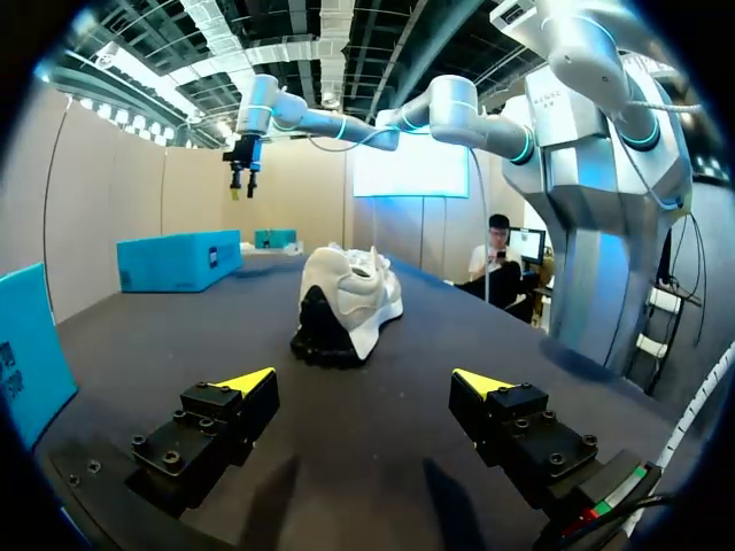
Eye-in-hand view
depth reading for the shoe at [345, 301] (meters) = 0.25
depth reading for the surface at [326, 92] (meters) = 3.88
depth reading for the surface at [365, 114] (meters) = 5.11
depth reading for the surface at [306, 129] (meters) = 0.68
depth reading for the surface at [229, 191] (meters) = 2.43
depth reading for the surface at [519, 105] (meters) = 0.47
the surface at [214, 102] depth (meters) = 3.53
